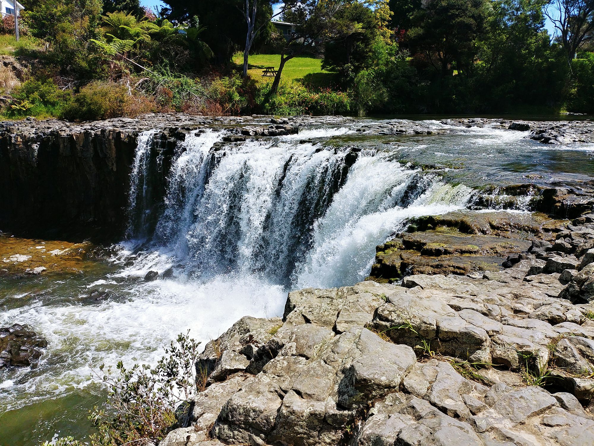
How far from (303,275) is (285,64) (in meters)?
30.2

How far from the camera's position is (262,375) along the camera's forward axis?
3609 millimetres

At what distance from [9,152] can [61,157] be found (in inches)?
83.4

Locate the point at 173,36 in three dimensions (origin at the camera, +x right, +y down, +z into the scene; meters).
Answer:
(-7.39, -11.18, 25.73)

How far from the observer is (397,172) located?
10.0 m

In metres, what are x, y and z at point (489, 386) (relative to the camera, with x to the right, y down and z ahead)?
(1.40, 1.19, 3.13)

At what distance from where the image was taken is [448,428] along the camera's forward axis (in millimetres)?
2523

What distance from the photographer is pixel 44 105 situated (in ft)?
68.8

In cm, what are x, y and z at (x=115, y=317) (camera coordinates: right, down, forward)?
(-410, 213, 969)

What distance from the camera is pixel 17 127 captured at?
55.1ft

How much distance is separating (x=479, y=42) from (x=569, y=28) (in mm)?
10157

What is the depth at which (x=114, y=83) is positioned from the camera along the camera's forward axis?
22.0 metres

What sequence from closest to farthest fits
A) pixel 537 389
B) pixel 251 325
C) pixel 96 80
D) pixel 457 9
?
pixel 537 389, pixel 251 325, pixel 96 80, pixel 457 9

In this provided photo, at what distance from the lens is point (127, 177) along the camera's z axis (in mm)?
15273

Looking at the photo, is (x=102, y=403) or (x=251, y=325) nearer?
(x=251, y=325)

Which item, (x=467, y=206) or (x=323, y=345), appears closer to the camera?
(x=323, y=345)

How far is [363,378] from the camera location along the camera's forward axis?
9.89 feet

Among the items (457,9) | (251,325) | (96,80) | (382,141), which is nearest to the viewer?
(251,325)

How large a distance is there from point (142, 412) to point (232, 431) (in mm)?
1469

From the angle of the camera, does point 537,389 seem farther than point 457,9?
No

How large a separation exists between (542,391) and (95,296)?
10.2 m

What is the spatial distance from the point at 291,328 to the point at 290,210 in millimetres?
7268

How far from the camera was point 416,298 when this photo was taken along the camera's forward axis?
404 centimetres
